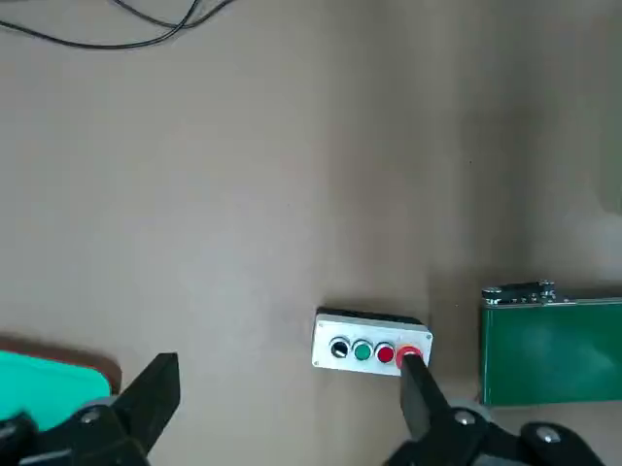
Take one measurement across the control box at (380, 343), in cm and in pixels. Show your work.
Physical size ~ 17.3 cm
Edges: (313, 335), (431, 349)
Apparent size = sqrt((431 - 313)**2 + (349 - 335)**2) = 119 px
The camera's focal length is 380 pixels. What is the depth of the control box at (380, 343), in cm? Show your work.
Distance from the camera = focal length * physical size / apparent size = 380 * 17.3 / 119 = 55.2 cm
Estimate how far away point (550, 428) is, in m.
0.089
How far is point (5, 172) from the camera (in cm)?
57.4
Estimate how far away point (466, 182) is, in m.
0.590
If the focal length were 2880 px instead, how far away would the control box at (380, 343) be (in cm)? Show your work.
Distance from the camera = focal length * physical size / apparent size = 2880 * 17.3 / 119 = 418.7 cm
